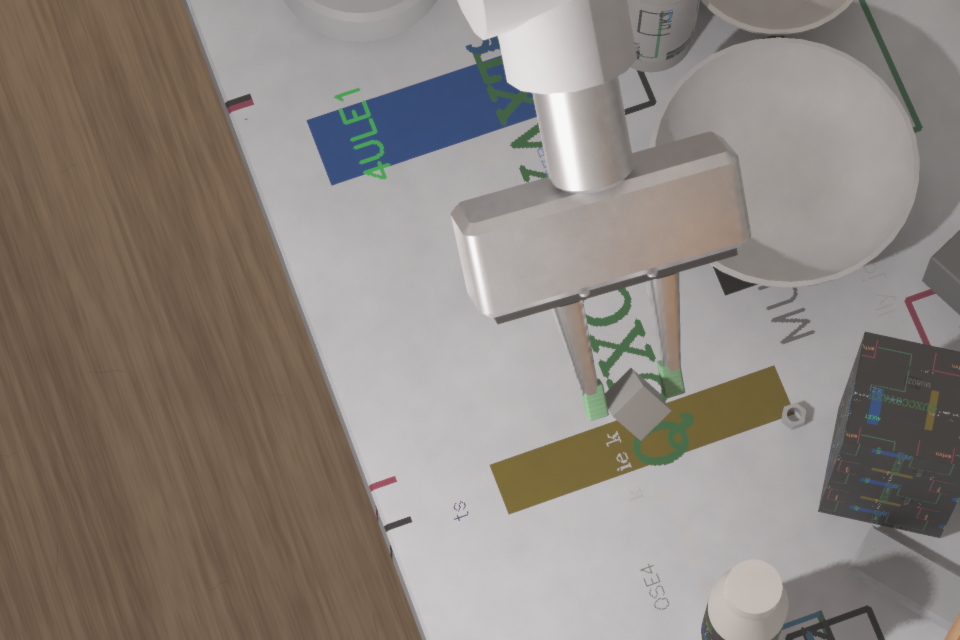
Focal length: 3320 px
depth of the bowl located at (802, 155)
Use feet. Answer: 6.4
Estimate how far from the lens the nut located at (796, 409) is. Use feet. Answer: 6.3
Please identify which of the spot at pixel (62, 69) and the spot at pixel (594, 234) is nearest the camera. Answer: spot at pixel (594, 234)
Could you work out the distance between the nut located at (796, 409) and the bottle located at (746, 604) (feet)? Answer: 0.6
